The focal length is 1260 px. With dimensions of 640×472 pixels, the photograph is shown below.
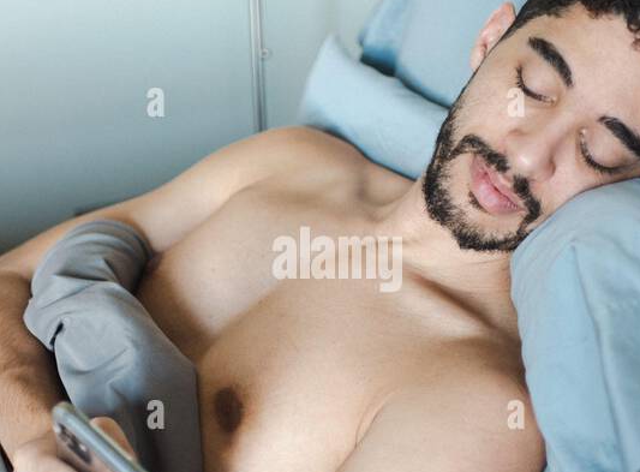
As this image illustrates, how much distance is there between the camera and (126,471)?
0.93 metres

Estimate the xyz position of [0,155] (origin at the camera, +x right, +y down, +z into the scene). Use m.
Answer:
(-0.60, -0.15, 2.39)

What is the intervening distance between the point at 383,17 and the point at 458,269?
54 centimetres

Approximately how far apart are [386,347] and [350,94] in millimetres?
540

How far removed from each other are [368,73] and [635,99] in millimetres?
506

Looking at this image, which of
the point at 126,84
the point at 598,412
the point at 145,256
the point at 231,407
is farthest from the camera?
the point at 126,84

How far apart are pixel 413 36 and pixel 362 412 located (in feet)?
2.20

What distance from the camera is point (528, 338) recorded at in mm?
1129

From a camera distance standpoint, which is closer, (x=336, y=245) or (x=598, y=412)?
(x=598, y=412)

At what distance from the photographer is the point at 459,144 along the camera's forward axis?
1347 millimetres

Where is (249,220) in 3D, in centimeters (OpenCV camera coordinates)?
(-8, -2, 148)

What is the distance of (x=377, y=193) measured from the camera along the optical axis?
1554 millimetres

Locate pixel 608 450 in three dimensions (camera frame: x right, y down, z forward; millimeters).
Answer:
(242, 180, 1044)

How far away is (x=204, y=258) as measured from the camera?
147 cm

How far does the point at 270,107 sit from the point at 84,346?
4.50 ft

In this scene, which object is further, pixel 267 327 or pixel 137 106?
pixel 137 106

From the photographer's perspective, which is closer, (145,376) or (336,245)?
(145,376)

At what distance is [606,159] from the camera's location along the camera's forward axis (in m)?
1.26

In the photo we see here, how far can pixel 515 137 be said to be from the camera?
4.18 feet

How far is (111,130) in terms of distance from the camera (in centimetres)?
246

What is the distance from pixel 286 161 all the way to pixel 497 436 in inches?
23.4

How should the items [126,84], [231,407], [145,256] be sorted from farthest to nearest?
[126,84] > [145,256] > [231,407]

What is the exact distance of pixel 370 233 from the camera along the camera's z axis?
144 centimetres
